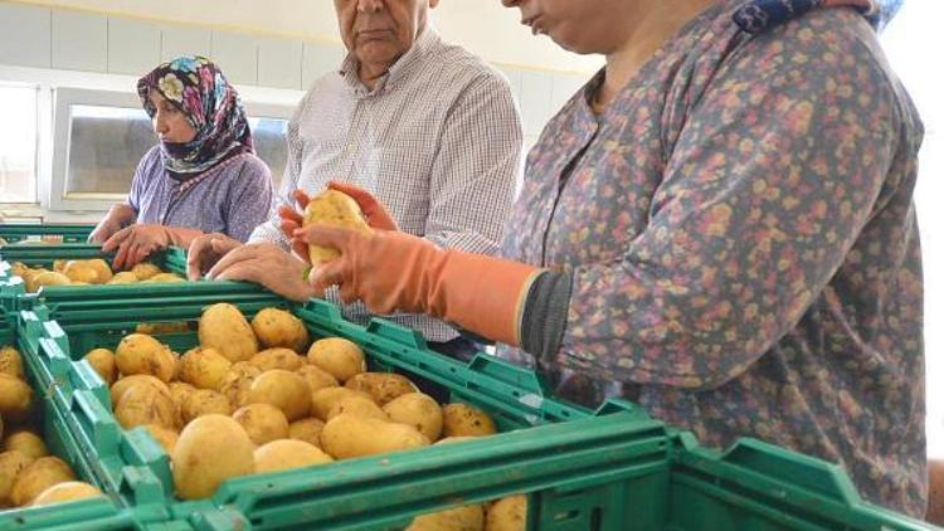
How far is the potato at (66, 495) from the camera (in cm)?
64.7
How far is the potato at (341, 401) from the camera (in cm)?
108.4
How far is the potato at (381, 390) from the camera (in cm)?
111.8
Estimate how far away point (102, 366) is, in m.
1.149
